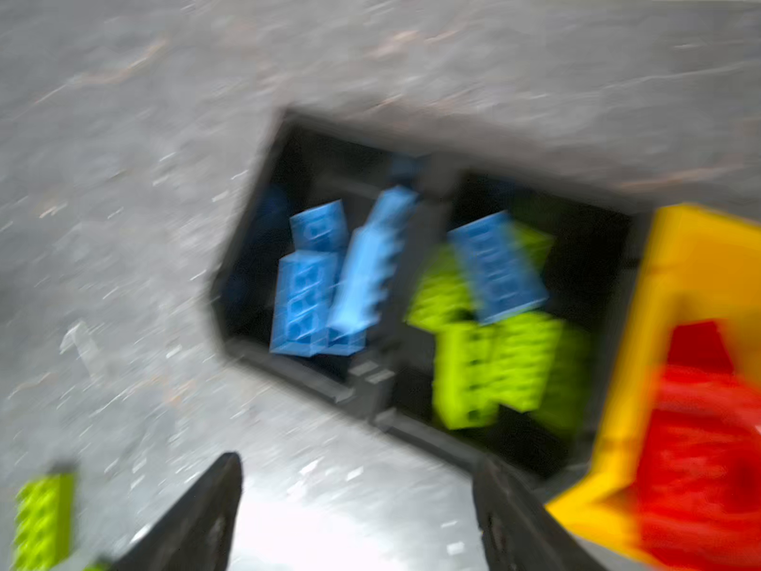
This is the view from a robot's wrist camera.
Which direction, left or right as seen by the camera, moves the studs-up green lego at (46, 496) horizontally farther from the blue brick at (307, 274)?
(A) left (B) right
A
Cropping steadily from the right border, which object starts losing pixels first: the blue lego at (506, 286) or the blue brick at (307, 274)?
(A) the blue lego (B) the blue brick
A
Assuming x increases rightward, does the studs-up green lego at (46, 496) have a smaller x-coordinate than the image's centre pixel?
(A) yes (B) no
A
Does a band rising from the image's bottom edge touch the blue lego at (506, 286) before it touches the studs-up green lego at (46, 496)?
(A) no (B) yes
A
In a top-to-bottom list of what's in the photo, would the blue lego at (506, 286) be placed after the studs-up green lego at (46, 496)?
(A) no (B) yes
A
